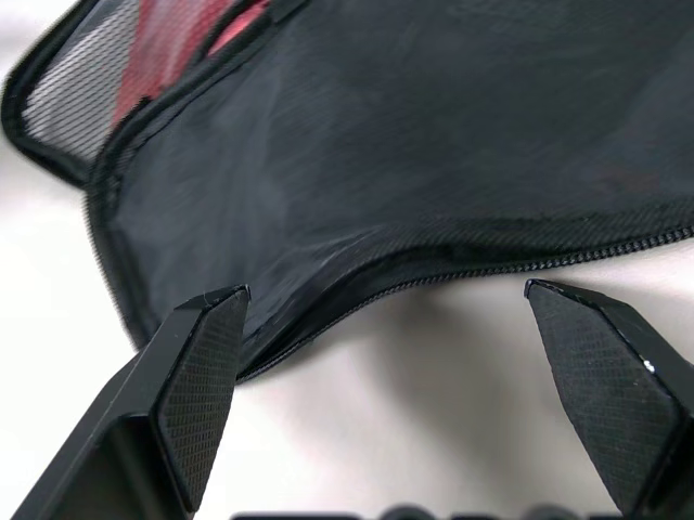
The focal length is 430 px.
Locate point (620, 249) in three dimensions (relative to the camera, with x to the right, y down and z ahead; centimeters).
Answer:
(6.8, -0.2, 10.3)

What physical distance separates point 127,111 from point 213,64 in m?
0.050

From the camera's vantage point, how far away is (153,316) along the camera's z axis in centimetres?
16.3

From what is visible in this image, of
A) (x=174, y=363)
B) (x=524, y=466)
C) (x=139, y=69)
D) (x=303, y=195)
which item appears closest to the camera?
(x=174, y=363)

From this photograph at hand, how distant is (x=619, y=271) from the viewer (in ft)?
0.340

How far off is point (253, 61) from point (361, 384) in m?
0.134

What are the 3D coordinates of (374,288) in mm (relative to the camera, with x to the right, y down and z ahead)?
(9, 8, 118)

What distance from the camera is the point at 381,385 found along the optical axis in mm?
119

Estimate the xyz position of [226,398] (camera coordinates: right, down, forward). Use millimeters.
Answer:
(-23, 28, 87)

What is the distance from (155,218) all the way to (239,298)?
0.095 m

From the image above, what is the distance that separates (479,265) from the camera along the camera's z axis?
11.2 centimetres

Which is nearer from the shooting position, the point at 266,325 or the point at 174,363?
the point at 174,363

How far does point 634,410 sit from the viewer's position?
0.067 meters

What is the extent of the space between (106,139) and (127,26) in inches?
2.54

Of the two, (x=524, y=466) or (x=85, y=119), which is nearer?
(x=524, y=466)

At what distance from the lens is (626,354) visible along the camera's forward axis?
69mm

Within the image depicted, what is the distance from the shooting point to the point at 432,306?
0.386 ft

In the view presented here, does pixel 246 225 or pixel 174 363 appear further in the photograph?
pixel 246 225

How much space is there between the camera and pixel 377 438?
0.376 ft

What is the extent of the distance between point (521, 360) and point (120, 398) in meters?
0.089

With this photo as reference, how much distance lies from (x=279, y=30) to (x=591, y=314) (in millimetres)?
157

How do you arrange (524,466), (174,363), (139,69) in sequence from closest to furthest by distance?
(174,363) < (524,466) < (139,69)

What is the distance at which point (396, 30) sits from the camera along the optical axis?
14.4 centimetres
